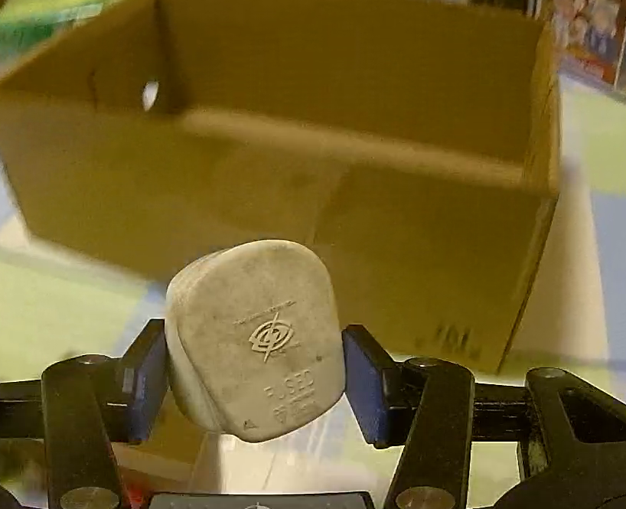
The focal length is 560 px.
<question>Where in the image can you see the white fused plug?</question>
<answer>(x=258, y=344)</answer>
<question>So how far away from us is the surface at (x=301, y=256) in this picture? Say it as you would aloud.</question>
<answer>Thirteen centimetres.</answer>
<question>From where the camera sits, does the surface at (x=386, y=138) lie nearer than the surface at (x=439, y=286)? Answer yes or no.</question>
<answer>No.</answer>
